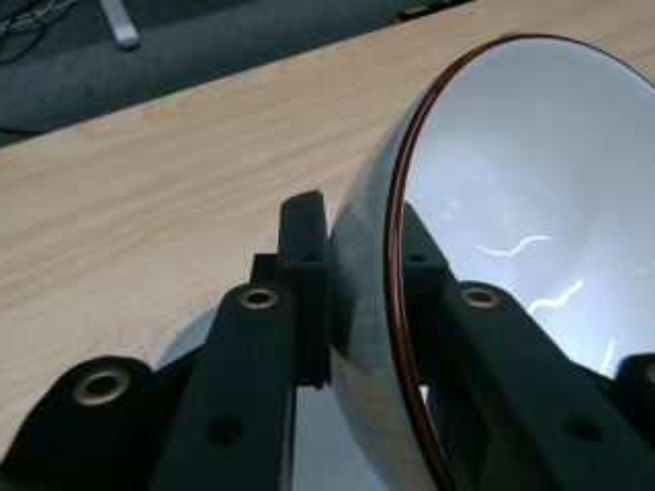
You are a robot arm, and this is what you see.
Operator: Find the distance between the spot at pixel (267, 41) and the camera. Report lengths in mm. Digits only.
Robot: 1551
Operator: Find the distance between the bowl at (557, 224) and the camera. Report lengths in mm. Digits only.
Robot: 167
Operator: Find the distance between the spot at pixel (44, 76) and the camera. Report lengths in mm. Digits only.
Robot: 1365
